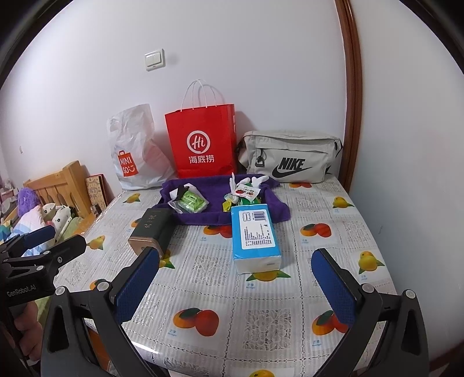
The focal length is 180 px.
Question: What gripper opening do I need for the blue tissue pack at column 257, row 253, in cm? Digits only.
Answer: 8.5

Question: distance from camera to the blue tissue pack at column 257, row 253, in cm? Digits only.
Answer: 31.6

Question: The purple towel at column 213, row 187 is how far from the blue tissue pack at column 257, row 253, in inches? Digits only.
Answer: 14.0

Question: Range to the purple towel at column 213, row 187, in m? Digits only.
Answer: 0.623

